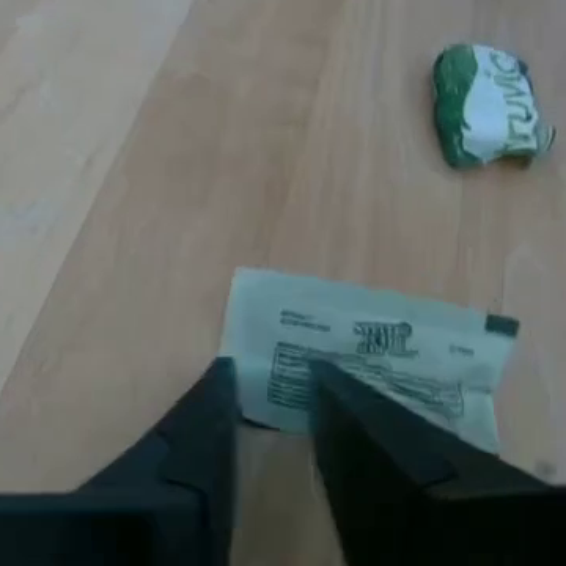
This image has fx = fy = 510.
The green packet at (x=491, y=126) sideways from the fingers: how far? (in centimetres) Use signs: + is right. 5.9
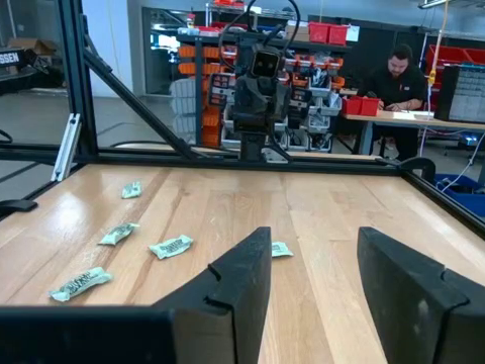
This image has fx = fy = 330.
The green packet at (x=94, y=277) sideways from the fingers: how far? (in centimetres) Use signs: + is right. -21.8
